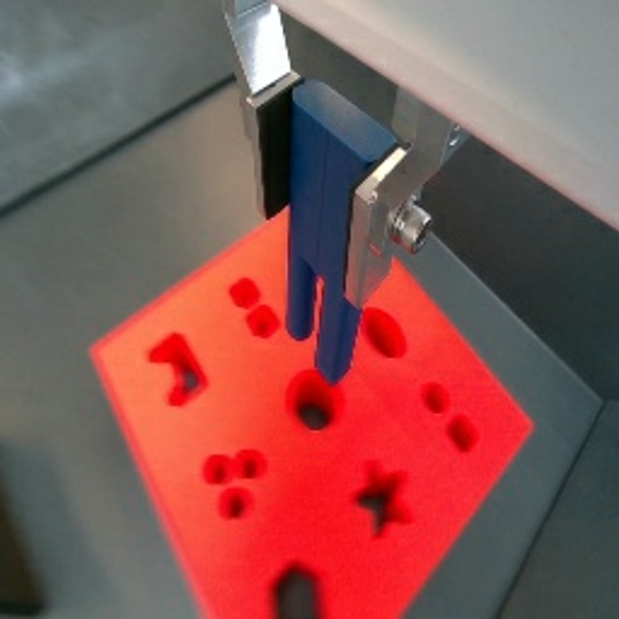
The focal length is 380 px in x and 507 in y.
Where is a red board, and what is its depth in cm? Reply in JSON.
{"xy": [257, 470], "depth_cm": 25.7}
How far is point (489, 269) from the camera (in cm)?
37.4
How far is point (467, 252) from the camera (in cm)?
38.6
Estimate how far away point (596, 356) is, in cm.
32.8
